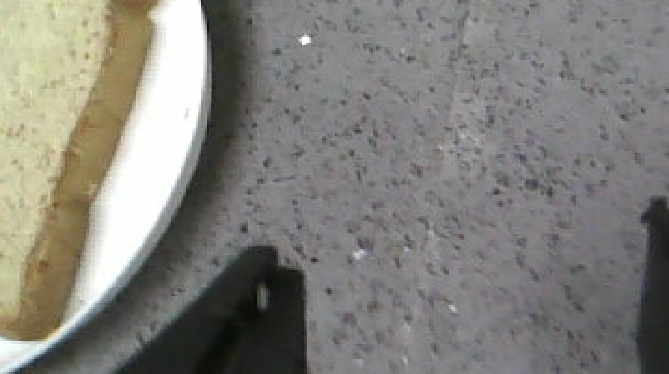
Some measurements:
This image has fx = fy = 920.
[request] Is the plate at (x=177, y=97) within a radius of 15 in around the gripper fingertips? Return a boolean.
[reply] True
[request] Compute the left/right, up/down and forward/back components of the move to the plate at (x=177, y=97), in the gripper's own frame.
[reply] Left: 3.6 in / down: 1.9 in / forward: 7.0 in
